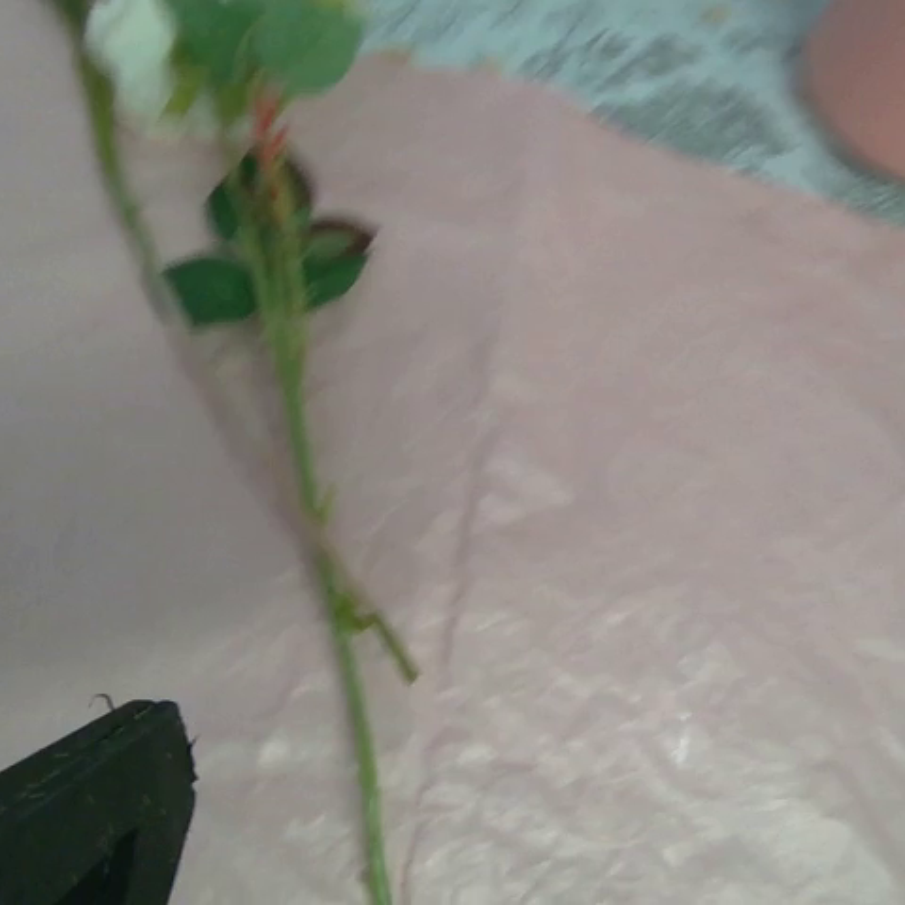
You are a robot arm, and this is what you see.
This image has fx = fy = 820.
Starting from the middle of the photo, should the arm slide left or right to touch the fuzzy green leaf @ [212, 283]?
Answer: left
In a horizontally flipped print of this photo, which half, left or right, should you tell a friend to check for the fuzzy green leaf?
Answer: right
